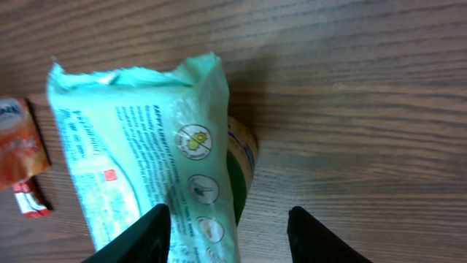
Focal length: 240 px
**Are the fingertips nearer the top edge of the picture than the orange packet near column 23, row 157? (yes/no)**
no

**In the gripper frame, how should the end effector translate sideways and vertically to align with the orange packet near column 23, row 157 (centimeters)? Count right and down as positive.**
[-19.8, 4.5]

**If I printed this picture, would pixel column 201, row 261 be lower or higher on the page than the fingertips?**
lower

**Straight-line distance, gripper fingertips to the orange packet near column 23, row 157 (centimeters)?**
23.6

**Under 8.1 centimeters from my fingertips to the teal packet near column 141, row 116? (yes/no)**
yes

